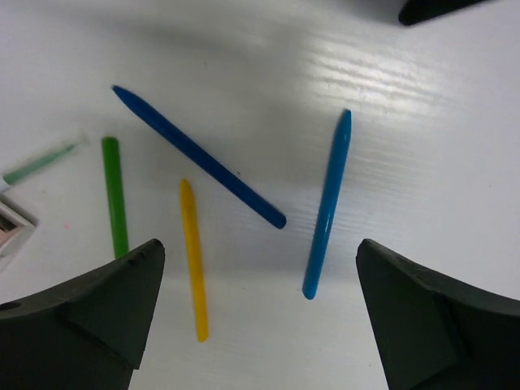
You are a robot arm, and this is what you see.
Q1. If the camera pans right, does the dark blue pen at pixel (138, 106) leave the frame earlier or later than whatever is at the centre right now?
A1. earlier

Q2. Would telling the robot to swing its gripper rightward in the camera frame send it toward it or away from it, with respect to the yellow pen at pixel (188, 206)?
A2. away from it

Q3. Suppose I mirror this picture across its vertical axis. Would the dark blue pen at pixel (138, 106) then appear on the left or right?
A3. right

